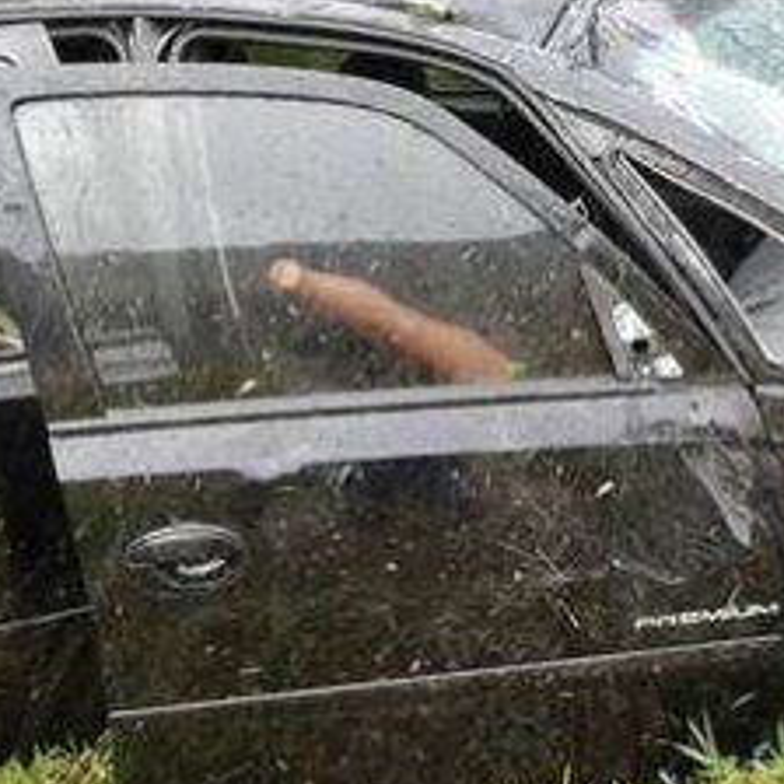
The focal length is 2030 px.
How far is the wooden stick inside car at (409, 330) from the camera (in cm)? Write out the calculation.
Endpoints: (270, 263), (508, 382)
Real size ~ 38.1 cm
Apparent size = sqrt((508 - 270)**2 + (382 - 263)**2) = 266 px
Depth = focal length * real size / apparent size = 2030 * 38.1 / 266 = 290.8 cm
